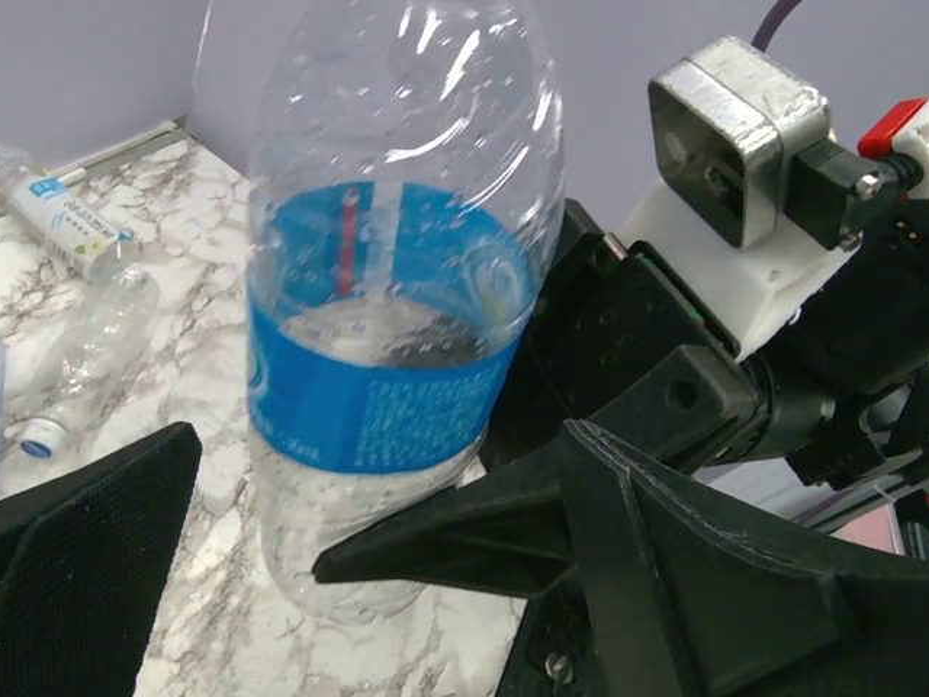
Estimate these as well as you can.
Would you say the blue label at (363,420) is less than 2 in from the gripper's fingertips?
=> yes
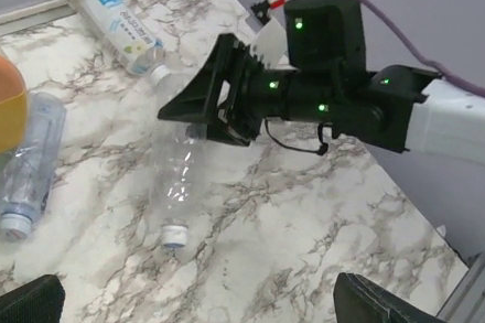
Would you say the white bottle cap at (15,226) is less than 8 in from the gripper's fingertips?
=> no
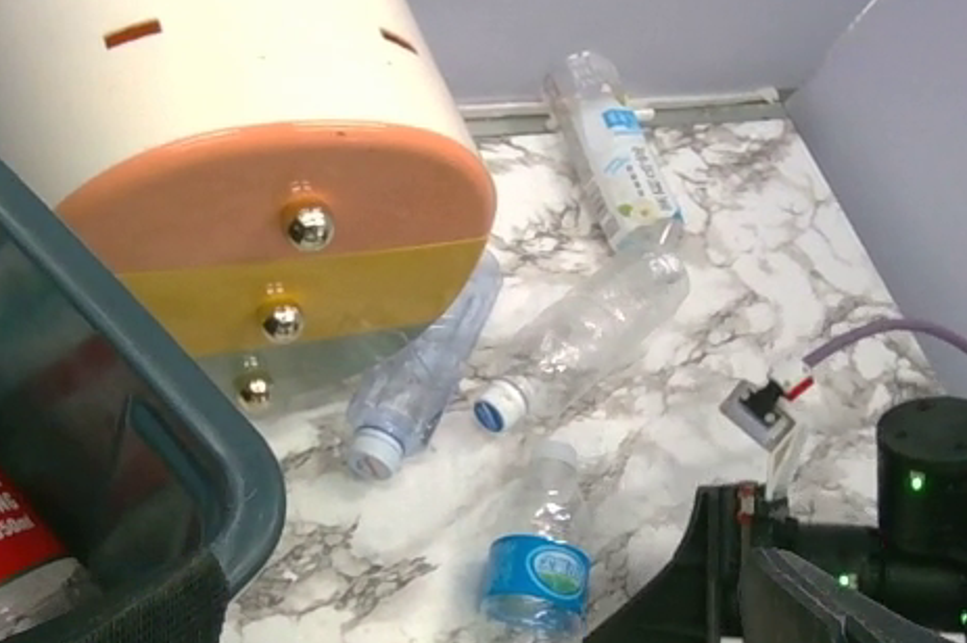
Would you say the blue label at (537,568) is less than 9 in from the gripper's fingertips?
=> no
